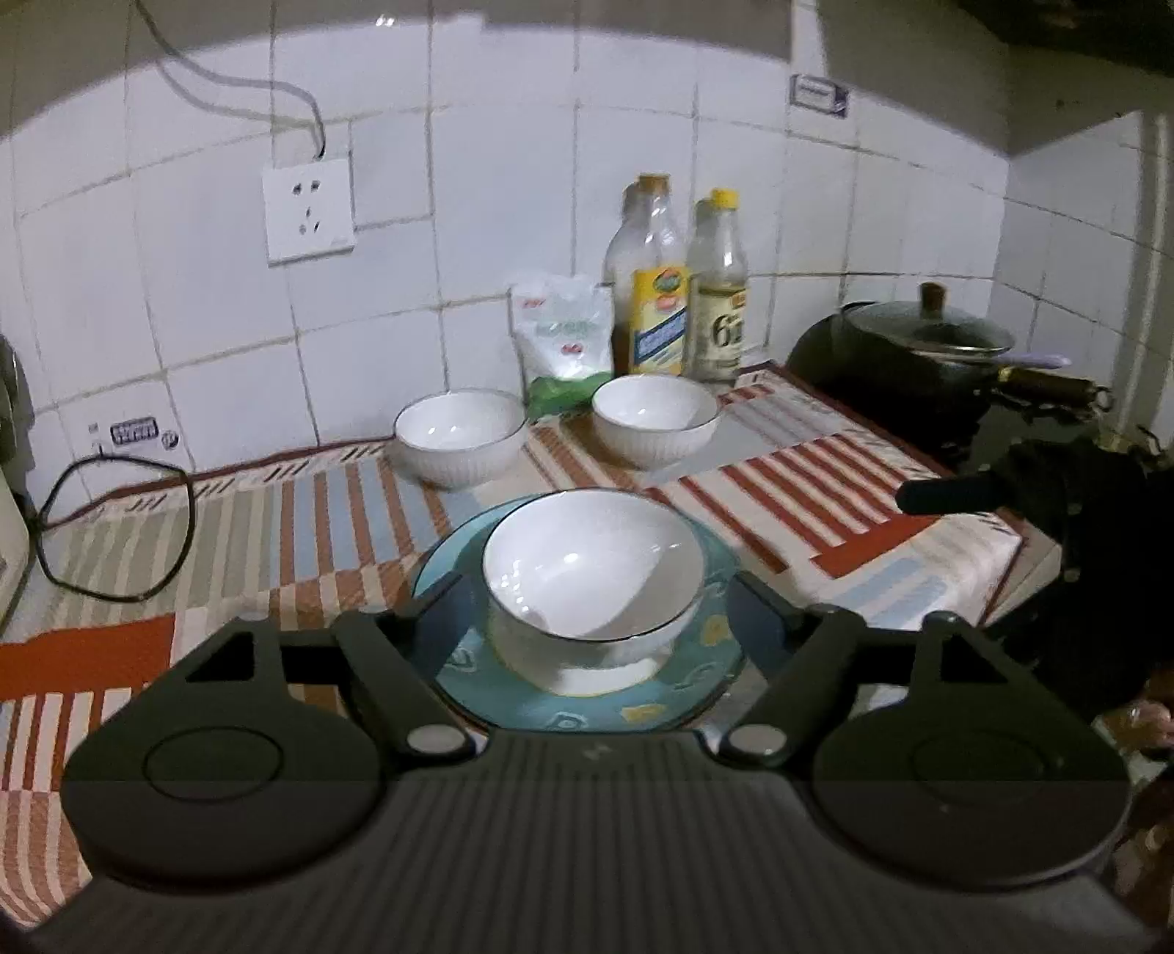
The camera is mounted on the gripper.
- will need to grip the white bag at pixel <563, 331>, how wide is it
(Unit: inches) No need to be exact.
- 4 in
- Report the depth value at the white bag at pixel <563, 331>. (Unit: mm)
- 578 mm
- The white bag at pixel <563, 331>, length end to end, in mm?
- 145 mm
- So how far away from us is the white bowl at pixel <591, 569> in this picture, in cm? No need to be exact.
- 32 cm
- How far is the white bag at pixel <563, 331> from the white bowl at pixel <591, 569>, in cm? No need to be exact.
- 33 cm
